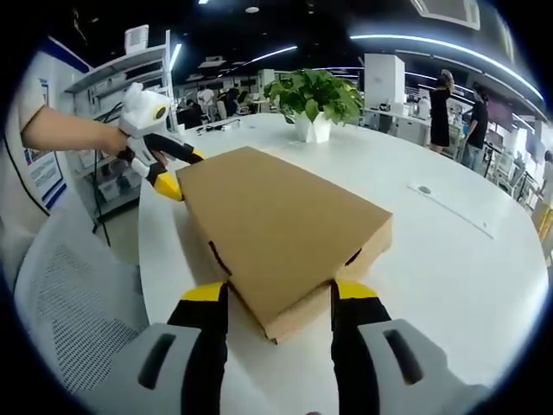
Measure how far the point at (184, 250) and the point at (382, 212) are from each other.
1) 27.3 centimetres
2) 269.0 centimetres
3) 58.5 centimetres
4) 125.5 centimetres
1
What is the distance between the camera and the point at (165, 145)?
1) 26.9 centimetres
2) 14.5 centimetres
1
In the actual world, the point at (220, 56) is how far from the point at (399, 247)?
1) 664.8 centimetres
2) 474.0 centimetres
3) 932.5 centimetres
1
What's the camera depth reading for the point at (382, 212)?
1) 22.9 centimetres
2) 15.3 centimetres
2
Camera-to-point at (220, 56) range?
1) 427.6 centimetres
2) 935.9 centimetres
1
